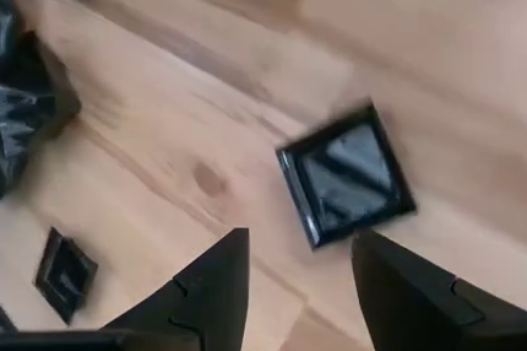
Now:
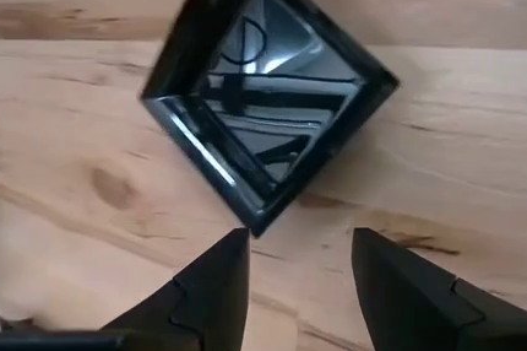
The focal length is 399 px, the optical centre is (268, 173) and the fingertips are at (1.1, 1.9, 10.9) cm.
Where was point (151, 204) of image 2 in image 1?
[236, 203]
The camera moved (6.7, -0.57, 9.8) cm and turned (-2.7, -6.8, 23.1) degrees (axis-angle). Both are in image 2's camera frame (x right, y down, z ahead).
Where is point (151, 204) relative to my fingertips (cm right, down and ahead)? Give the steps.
Same point in image 1: (236, 203)
Lens distortion: small
With the camera's turn undone = (236, 203) rotated by (2.7, 6.8, -23.1) degrees = (293, 185)
Shift in x = 293 - 151 = 142 px
Pixels from centre = 293 - 268 = 25 px
Depth = (focal length * move right - pixels from centre * move ahead) / shift = (399 * 6.7 - 25 * 9.8) / 142 = (2673.3 - 245) / 142 = 2428.3 / 142 = 17.1 cm
Right of the camera = (x - centre x) * depth / focal length = (151 - 268) * 17.1 / 399 = -5.0 cm
Down from the camera = (y - centre y) * depth / focal length = (204 - 173) * 17.1 / 399 = 1.3 cm
Offset = (right, down, depth) - fingertips = (-5.0, 1.3, 17.1) - (1.1, 1.9, 10.9) = (-6.1, -0.6, 6.2) cm
Between the fingers? no
